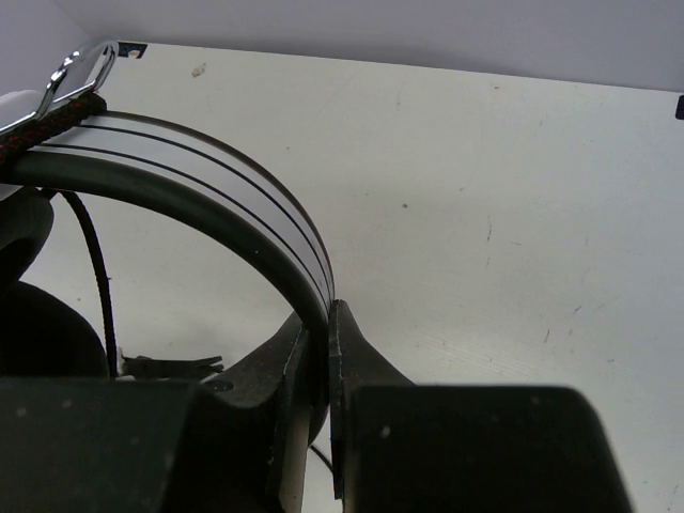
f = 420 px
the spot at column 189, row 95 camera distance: 729 millimeters
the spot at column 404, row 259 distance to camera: 527 millimeters
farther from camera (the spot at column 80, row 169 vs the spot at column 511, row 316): the spot at column 511, row 316
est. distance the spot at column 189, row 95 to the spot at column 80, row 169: 729 millimeters
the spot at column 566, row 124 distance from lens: 519 millimeters
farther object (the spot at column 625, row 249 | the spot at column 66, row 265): the spot at column 66, row 265
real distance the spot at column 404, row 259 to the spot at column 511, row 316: 142 millimeters
